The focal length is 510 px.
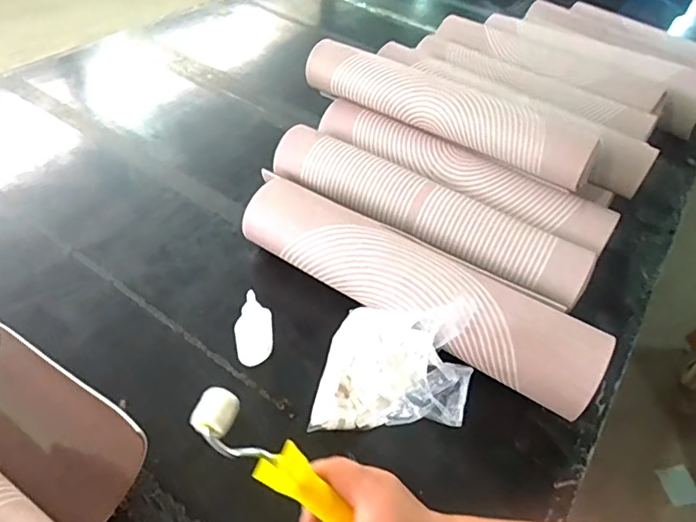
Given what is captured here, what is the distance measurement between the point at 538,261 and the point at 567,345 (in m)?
0.14

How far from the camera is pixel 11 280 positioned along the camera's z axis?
2.142 feet

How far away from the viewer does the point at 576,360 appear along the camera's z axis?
56.1 centimetres

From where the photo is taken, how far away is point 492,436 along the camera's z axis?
57.8cm

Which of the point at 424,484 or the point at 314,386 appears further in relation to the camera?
the point at 314,386

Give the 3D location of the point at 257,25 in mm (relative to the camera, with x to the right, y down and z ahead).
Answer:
(-248, -645, 1405)

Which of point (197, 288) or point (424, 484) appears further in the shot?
point (197, 288)

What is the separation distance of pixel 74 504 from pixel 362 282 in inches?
15.22

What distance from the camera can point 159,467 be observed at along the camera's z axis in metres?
0.53

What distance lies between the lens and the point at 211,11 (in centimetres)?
138.4

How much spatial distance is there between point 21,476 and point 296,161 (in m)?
0.53

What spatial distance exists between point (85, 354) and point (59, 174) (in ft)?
1.24

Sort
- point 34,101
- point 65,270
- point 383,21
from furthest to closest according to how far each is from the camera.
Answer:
point 383,21, point 34,101, point 65,270

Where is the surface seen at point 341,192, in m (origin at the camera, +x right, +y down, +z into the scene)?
(-0.010, -0.104, 0.780)

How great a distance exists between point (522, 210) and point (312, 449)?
457mm

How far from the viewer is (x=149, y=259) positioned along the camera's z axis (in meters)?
0.74

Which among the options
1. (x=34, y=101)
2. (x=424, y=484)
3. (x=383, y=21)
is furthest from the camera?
(x=383, y=21)

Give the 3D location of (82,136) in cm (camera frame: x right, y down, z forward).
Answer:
(-47.3, -22.2, 91.7)

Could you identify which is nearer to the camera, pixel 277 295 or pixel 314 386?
pixel 314 386

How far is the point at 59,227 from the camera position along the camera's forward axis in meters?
0.75

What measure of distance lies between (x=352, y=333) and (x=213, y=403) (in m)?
0.26

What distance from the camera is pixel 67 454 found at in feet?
1.72

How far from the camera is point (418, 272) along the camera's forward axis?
630 mm
